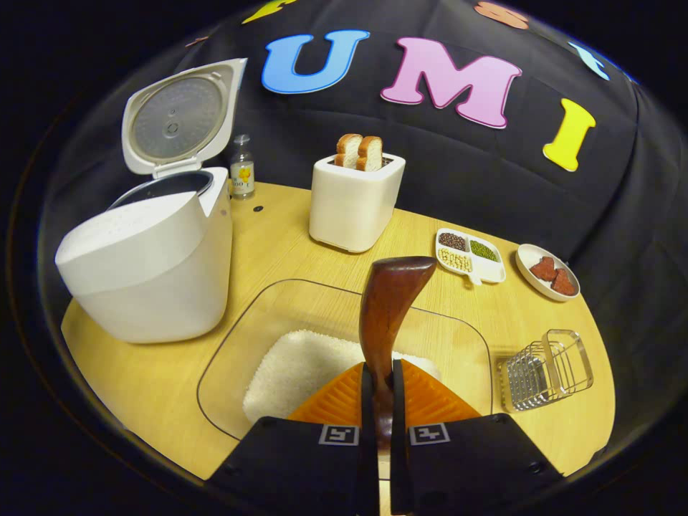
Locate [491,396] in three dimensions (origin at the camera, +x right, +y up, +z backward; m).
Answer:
(0.174, -0.198, -0.189)

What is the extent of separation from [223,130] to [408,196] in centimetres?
54.4

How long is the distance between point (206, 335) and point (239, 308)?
69mm

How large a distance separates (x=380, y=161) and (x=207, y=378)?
1.526ft

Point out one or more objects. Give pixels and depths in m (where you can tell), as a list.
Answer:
- small plate [548, 273]: 0.381 m
- wire chopstick holder [545, 369]
- white toaster [355, 201]: 0.351 m
- dark wooden spoon [387, 308]: 0.100 m
- clear container [258, 308]
- small bottle [241, 168]: 0.500 m

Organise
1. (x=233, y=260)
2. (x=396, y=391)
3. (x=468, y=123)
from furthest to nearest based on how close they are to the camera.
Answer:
(x=468, y=123), (x=233, y=260), (x=396, y=391)

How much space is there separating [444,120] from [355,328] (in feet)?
2.02

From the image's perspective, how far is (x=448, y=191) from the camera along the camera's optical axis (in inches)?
23.91

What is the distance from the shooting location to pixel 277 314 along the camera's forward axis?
29.2 centimetres

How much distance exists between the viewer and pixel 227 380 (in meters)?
0.21

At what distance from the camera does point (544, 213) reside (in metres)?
0.54

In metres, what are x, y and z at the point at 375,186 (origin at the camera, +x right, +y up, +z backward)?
(0.046, 0.125, -0.336)

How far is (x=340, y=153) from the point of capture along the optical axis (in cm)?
35.3

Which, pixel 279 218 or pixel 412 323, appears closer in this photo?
pixel 412 323

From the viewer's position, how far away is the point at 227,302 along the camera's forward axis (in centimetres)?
30.4

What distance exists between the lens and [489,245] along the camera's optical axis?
0.47 metres

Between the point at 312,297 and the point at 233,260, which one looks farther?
the point at 233,260

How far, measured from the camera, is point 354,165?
1.179 feet
